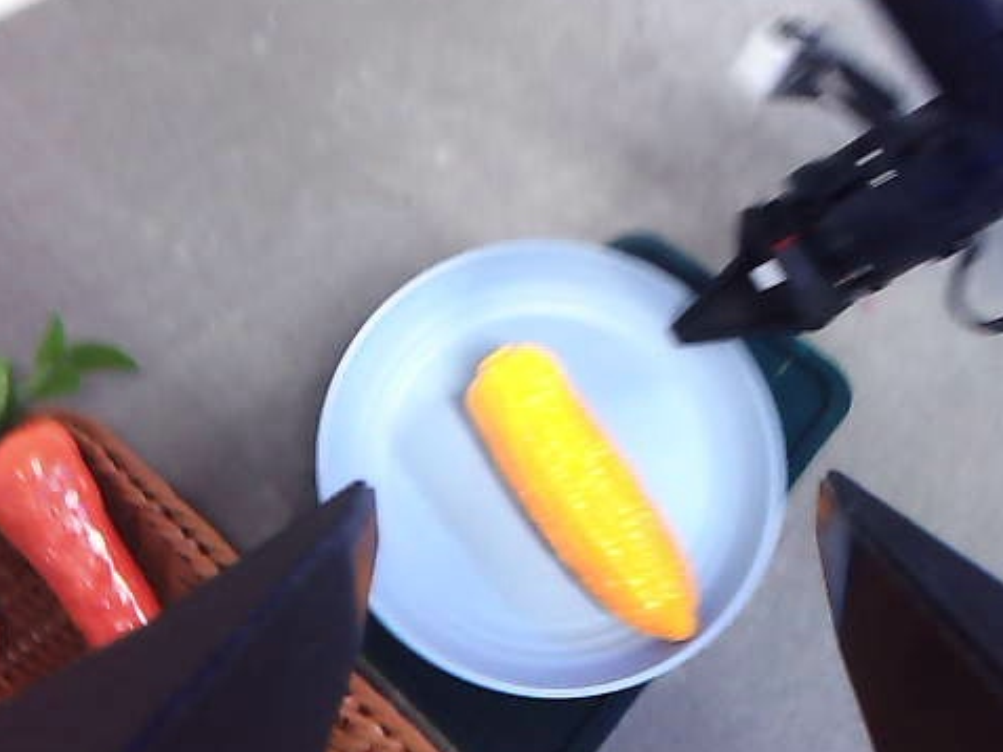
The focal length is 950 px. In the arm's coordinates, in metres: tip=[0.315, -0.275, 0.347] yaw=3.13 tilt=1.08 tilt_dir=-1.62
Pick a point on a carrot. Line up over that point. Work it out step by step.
Carrot: pixel (62, 526)
Going straight down, the gripper lands: below the image
Error right in the image: about -0.190 m
Error up in the image: about 0.109 m
Image right, in the arm's axes = (cos(yaw), sin(yaw)) = (cos(3.13), sin(3.13)) = (-1.000, 0.012)
Image up, in the arm's axes = (-sin(yaw), cos(yaw)) = (-0.012, -1.000)
Move = error right * image right + error up * image up = -0.190 * (-1.000, 0.012) + 0.109 * (-0.012, -1.000) = (0.189, -0.111) m
Goal = tip + move = (0.315, -0.275) + (0.189, -0.111) = (0.504, -0.386) m
Distance to move = sqrt(0.189^2 + (-0.111)^2) = 0.219 m
Lined up before moving (within 0.02 m)? 0.219 >= 0.02, so no
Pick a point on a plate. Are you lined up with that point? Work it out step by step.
Plate: pixel (419, 463)
Going straight down, the gripper lands: below the image
Error right in the image: about -0.069 m
Error up in the image: about 0.175 m
Image right, in the arm's axes = (cos(yaw), sin(yaw)) = (cos(3.13), sin(3.13)) = (-1.000, 0.012)
Image up, in the arm's axes = (-sin(yaw), cos(yaw)) = (-0.012, -1.000)
Move = error right * image right + error up * image up = -0.069 * (-1.000, 0.012) + 0.175 * (-0.012, -1.000) = (0.067, -0.176) m
Goal = tip + move = (0.315, -0.275) + (0.067, -0.176) = (0.382, -0.451) m
Distance to move = sqrt(0.067^2 + (-0.176)^2) = 0.188 m
Lined up (within 0.02 m)? 0.188 >= 0.02, so no
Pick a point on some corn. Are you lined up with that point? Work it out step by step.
Corn: pixel (579, 490)
Going straight down, the gripper lands: below the image
Error right in the image: about 0.007 m
Error up in the image: about 0.144 m
Image right, in the arm's axes = (cos(yaw), sin(yaw)) = (cos(3.13), sin(3.13)) = (-1.000, 0.012)
Image up, in the arm's axes = (-sin(yaw), cos(yaw)) = (-0.012, -1.000)
Move = error right * image right + error up * image up = 0.007 * (-1.000, 0.012) + 0.144 * (-0.012, -1.000) = (-0.009, -0.144) m
Goal = tip + move = (0.315, -0.275) + (-0.009, -0.144) = (0.306, -0.419) m
Distance to move = sqrt((-0.009)^2 + (-0.144)^2) = 0.144 m
Lined up (within 0.02 m)? 0.144 >= 0.02, so no
